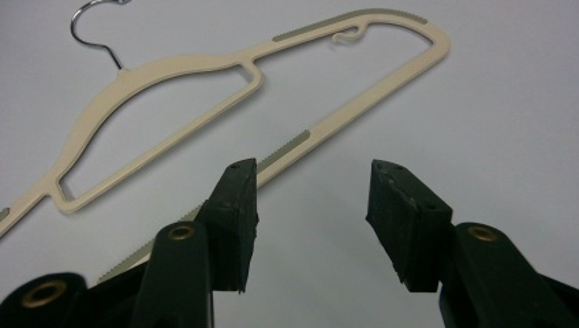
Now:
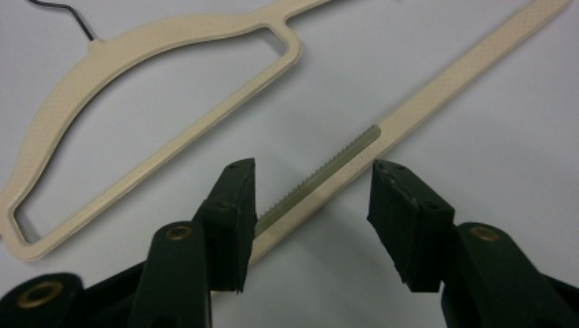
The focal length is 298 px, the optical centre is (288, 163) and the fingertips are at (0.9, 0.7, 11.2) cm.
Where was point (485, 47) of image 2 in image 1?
[386, 82]
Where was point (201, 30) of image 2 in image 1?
[195, 65]
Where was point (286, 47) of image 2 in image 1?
[252, 78]
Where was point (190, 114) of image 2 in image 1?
[184, 120]
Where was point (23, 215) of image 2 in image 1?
[65, 183]
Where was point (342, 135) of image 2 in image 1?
[285, 137]
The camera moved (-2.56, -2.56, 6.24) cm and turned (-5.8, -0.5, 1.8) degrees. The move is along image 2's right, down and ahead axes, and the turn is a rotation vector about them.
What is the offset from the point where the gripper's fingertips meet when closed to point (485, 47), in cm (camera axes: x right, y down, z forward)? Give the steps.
In image 1: (386, 82)
Lens distortion: small
Corrected for the turn = (386, 82) rotated by (5.8, 0.5, -1.8) degrees = (389, 45)
Parallax in x = 389 - 485 = -96 px
Pixels from centre = 389 - 288 = 101 px
Depth = (focal length * move right - pixels from centre * move ahead) / parallax = (298 * (-2.56) - 101 * 6.24) / (-96) = (-762.88 - 630.24) / (-96) = -1393.12 / (-96) = 14.5 cm
Right of the camera = (x - centre x) * depth / focal length = (485 - 288) * 14.5 / 298 = 9.6 cm
Down from the camera = (y - centre y) * depth / focal length = (47 - 163) * 14.5 / 298 = -5.6 cm
Offset = (right, down, depth) - fingertips = (9.6, -5.6, 14.5) - (0.9, 0.7, 11.2) = (8.7, -6.3, 3.3) cm
Between the fingers? no
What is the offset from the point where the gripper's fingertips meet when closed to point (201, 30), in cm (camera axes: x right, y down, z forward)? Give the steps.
In image 1: (195, 65)
Lens distortion: small
Corrected for the turn = (195, 65) rotated by (5.8, 0.5, -1.8) degrees = (191, 34)
Parallax in x = 191 - 201 = -10 px
Pixels from centre = 191 - 288 = -97 px
Depth = (focal length * move right - pixels from centre * move ahead) / parallax = (298 * (-2.56) - (-97) * 6.24) / (-10) = (-762.88 - (-605.28)) / (-10) = -157.6 / (-10) = 15.8 cm
Right of the camera = (x - centre x) * depth / focal length = (201 - 288) * 15.8 / 298 = -4.6 cm
Down from the camera = (y - centre y) * depth / focal length = (30 - 163) * 15.8 / 298 = -7.1 cm
Offset = (right, down, depth) - fingertips = (-4.6, -7.1, 15.8) - (0.9, 0.7, 11.2) = (-5.5, -7.8, 4.6) cm
Between the fingers? no
